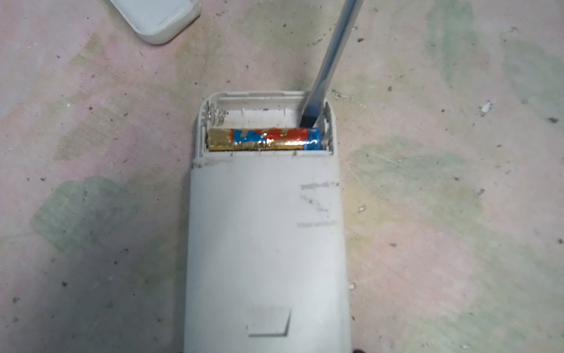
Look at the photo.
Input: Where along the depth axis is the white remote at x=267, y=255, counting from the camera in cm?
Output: approx. 8.6 cm
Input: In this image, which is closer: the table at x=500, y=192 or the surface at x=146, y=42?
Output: the table at x=500, y=192
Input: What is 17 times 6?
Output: 17 times 6 is 102.
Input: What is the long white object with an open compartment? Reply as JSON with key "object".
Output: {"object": "remote control"}
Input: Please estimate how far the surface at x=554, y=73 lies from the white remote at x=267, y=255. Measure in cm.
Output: approx. 13.1 cm
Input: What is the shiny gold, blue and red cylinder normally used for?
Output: Powering small devices
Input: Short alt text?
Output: Back of a white device with its battery compartment open
